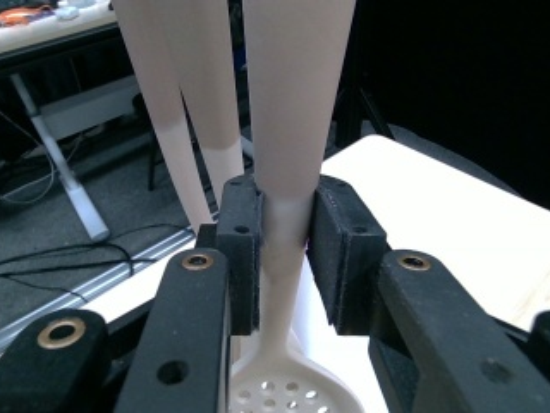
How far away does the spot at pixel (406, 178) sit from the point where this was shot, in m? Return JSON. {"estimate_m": 0.584}
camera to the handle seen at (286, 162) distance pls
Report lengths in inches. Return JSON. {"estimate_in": 3.6}
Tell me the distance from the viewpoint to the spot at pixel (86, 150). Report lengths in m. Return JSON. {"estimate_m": 1.911}
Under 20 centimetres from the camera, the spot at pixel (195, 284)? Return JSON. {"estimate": true}
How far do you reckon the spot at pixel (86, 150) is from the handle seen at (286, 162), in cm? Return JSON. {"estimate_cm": 209.1}
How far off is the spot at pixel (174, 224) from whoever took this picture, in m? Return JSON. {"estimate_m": 1.470}
